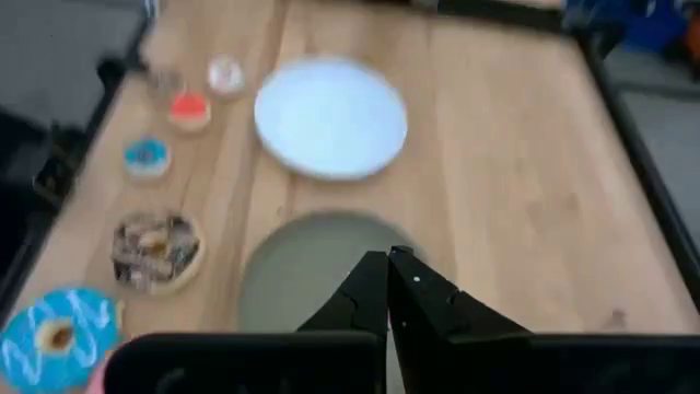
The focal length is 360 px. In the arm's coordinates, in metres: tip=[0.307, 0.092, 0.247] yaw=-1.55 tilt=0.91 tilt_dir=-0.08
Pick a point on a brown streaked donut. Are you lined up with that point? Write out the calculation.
Brown streaked donut: pixel (156, 251)
Spot straight below the gripper: (327, 358)
Error right in the picture ≈ -0.160 m
Error up in the picture ≈ 0.081 m
Picture right, in the arm's axes = (cos(yaw), sin(yaw)) = (cos(-1.55), sin(-1.55)) = (0.021, -1.000)
Picture up, in the arm's axes = (-sin(yaw), cos(yaw)) = (1.000, 0.021)
Move = error right · picture right + error up · picture up = -0.160 · (0.021, -1.000) + 0.081 · (1.000, 0.021) = (0.078, 0.162) m
Goal = tip + move = (0.307, 0.092) + (0.078, 0.162) = (0.385, 0.254) m
Distance to move = √(0.078² + 0.162²) = 0.180 m
Lined up (within 0.02 m)? 0.180 ≥ 0.02, so no
